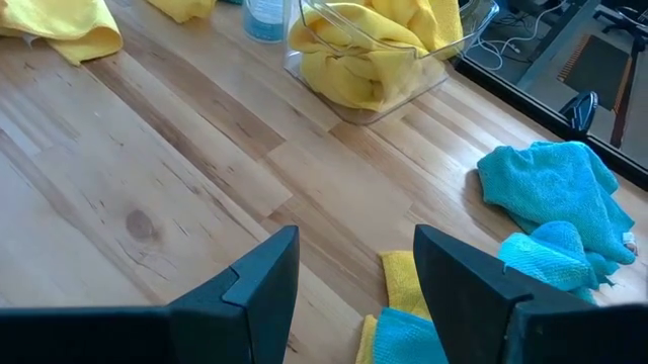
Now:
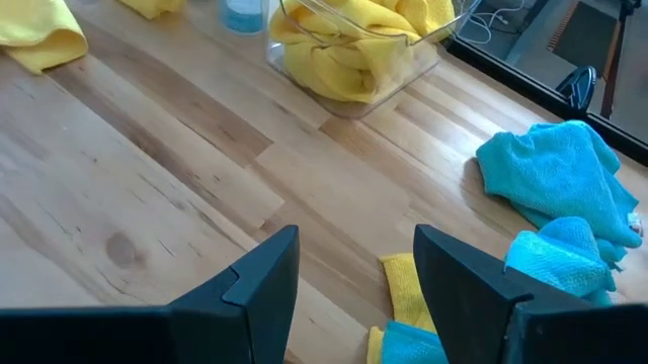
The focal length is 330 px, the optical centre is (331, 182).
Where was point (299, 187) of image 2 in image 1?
[307, 183]
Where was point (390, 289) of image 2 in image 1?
[386, 282]
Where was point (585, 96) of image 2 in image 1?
[586, 119]
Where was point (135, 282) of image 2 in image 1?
[150, 255]
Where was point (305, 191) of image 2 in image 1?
[312, 187]
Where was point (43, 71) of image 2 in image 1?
[81, 62]
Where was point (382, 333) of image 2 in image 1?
[376, 320]
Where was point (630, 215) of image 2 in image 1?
[625, 234]
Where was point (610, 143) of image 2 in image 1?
[610, 165]
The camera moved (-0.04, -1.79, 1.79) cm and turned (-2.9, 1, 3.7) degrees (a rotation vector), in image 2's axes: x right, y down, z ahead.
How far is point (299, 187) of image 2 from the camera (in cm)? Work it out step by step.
Same point in image 1: (307, 183)
Lens distortion: small
Corrected for the turn = (307, 183) rotated by (2.9, -1, -3.7) degrees = (301, 168)
Parallax in y = 168 - 187 = -19 px
Pixels from centre = 168 - 182 = -14 px
Depth = (focal length * move down - pixels from centre * move ahead) / parallax = (330 * (-1.79) - (-14) * 1.79) / (-19) = (-590.7 - (-25.06)) / (-19) = -565.64 / (-19) = 29.8 cm
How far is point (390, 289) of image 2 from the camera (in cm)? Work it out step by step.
Same point in image 1: (386, 282)
Lens distortion: small
Corrected for the turn = (386, 282) rotated by (2.9, -1, -3.7) degrees = (385, 260)
Parallax in y = 260 - 289 = -29 px
Pixels from centre = 260 - 182 = 78 px
Depth = (focal length * move down - pixels from centre * move ahead) / parallax = (330 * (-1.79) - 78 * 1.79) / (-29) = (-590.7 - 139.62) / (-29) = -730.32 / (-29) = 25.2 cm
